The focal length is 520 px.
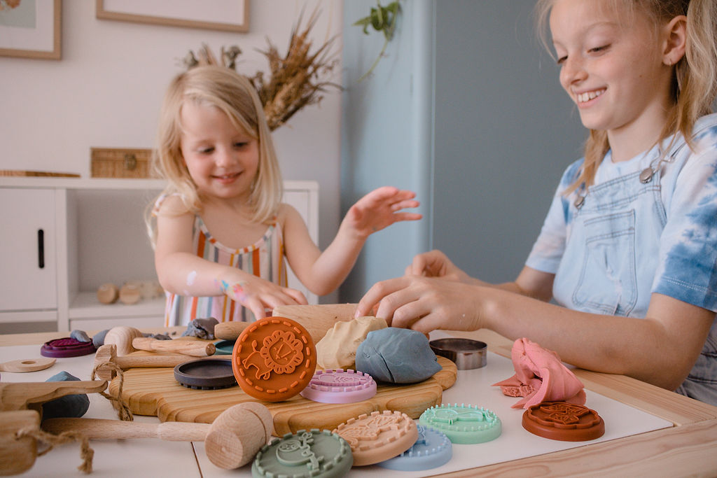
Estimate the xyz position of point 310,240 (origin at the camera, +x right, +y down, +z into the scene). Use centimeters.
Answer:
(-13, 0, 142)

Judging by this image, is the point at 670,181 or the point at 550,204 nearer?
the point at 670,181

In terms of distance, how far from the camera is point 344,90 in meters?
2.24

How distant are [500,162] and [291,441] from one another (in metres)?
1.55

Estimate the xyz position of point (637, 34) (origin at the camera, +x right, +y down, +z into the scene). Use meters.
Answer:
(0.45, -0.33, 0.84)

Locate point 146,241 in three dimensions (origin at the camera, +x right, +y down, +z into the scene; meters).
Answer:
(-0.84, 0.01, 2.07)

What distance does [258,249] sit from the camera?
1.31 meters

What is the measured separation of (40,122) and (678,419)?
2190 mm

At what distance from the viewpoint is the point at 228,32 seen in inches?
83.7

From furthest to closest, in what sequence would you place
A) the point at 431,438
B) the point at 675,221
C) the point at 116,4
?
1. the point at 116,4
2. the point at 675,221
3. the point at 431,438

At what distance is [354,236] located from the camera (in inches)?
44.3

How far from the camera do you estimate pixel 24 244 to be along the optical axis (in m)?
1.68

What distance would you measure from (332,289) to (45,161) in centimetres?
137

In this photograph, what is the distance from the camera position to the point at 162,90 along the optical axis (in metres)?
2.07

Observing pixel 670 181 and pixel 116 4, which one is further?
pixel 116 4

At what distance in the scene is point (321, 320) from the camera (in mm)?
632

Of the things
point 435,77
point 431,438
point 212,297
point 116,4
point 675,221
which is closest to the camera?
point 431,438

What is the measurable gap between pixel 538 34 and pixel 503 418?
162 centimetres

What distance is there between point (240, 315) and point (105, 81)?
1.32 m

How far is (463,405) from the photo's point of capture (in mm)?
479

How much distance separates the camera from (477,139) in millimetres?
1741

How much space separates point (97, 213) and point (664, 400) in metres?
2.01

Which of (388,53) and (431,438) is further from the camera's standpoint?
(388,53)
